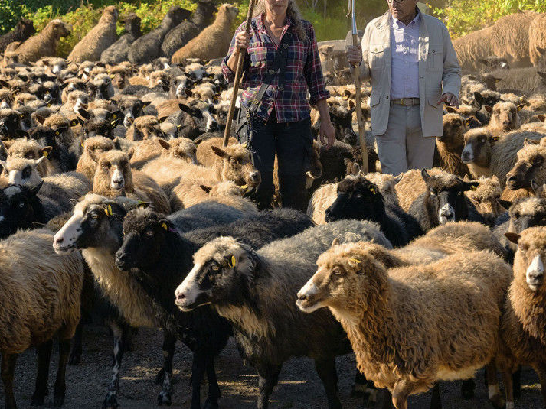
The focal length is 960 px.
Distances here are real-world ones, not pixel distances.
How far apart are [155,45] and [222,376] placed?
24.3 metres

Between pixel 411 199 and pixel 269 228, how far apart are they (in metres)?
2.06

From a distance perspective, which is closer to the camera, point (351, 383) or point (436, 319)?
point (436, 319)

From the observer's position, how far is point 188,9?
115ft

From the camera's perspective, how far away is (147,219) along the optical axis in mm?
6699

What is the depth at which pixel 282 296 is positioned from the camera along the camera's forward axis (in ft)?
20.6

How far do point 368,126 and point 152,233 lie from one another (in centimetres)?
750

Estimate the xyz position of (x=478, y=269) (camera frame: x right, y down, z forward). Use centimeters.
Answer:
(134, 43, 619)

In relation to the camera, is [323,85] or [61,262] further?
[323,85]

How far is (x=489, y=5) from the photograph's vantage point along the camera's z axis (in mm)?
24852

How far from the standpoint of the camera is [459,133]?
1075cm

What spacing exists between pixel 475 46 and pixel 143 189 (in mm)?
14538

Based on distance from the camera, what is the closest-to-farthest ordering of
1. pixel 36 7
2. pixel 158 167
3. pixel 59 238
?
pixel 59 238 < pixel 158 167 < pixel 36 7

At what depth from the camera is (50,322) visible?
698 centimetres

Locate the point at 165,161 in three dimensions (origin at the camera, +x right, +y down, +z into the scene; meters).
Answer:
(-1.24, -0.50, 11.16)

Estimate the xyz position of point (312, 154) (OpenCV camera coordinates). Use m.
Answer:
(0.38, -0.48, 9.15)

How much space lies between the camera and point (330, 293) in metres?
5.53

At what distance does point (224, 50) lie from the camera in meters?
30.1

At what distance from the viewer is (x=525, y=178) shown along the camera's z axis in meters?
8.95

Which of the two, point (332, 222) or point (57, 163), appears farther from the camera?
point (57, 163)

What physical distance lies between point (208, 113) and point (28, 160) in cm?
396

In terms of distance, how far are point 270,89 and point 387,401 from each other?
3284 millimetres

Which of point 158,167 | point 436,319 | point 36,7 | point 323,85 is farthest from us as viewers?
point 36,7
